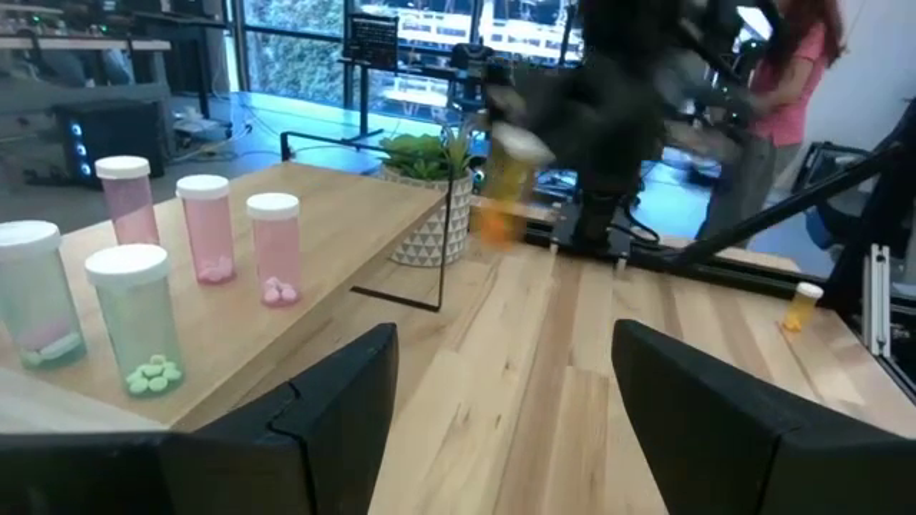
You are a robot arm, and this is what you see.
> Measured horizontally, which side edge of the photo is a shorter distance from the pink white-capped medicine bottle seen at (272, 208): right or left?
left
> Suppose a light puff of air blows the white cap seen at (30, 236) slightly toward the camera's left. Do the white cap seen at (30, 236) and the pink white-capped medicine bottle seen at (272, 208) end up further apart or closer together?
further apart
